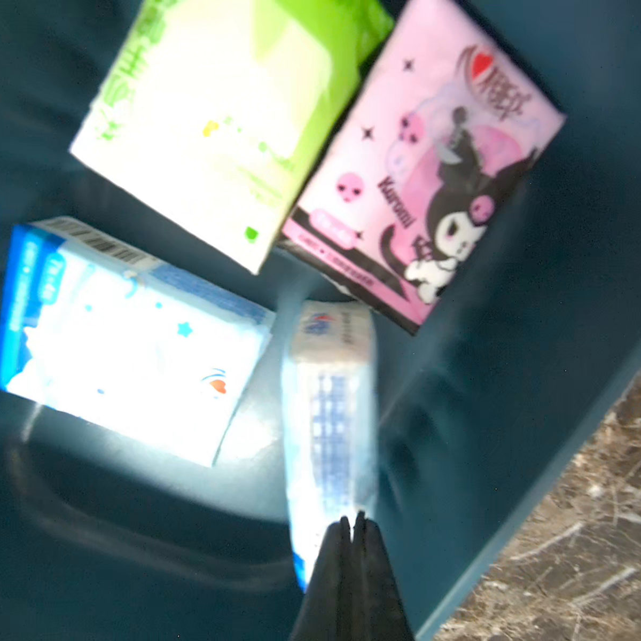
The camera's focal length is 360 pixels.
Along the camera's left-right direction, which way would the blue-white packet @ [125, 343] have to move to get farther from the pink packet @ [446, 132]: left or right?
Left

Starting at the blue-white packet @ [125, 343] in the picture, which horizontal direction leads toward the pink packet @ [446, 132], left or right?
Right

